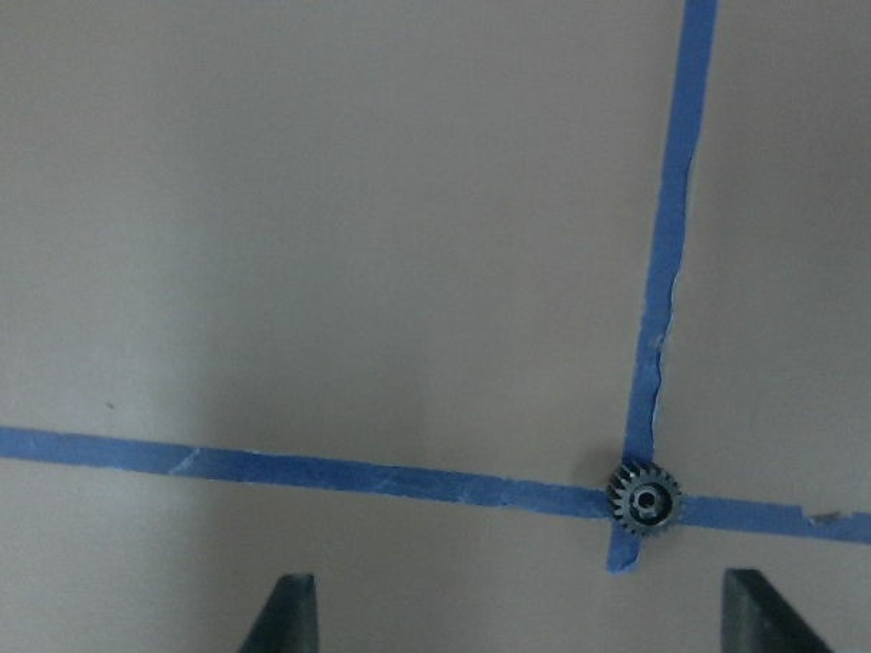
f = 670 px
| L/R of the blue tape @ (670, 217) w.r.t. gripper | right |
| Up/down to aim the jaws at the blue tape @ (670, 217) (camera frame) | up |
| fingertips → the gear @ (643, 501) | 6.4 cm |
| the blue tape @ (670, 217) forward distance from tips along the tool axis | 5.5 cm |
